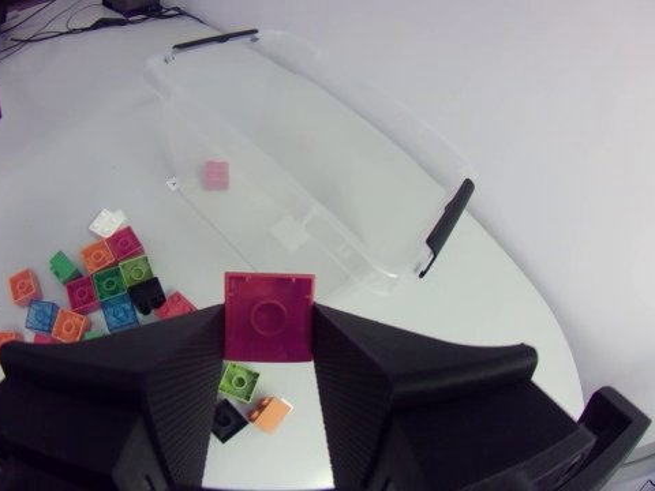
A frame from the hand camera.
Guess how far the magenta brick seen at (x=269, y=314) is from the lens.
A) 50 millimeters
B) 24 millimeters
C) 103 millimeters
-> C) 103 millimeters
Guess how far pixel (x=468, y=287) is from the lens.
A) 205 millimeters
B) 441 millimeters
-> B) 441 millimeters
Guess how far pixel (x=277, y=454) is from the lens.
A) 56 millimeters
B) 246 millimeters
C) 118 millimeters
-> B) 246 millimeters
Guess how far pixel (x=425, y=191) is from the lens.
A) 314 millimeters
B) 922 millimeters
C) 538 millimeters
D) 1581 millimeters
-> A) 314 millimeters
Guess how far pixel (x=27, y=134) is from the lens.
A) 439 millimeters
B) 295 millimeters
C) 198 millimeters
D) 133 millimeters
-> B) 295 millimeters
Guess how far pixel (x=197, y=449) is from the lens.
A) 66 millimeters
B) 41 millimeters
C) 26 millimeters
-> A) 66 millimeters
